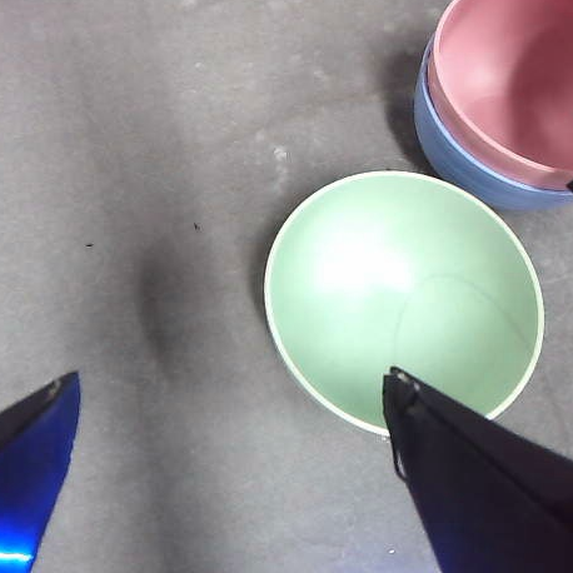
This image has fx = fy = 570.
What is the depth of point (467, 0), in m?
0.358
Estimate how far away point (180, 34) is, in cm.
45.9
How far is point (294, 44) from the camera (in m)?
0.459
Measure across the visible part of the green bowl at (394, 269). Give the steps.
Real span ≈ 14.8 cm
Edges: (267, 319), (536, 279)
Apparent span = √((536 − 267)² + (319 − 279)²) = 272 px
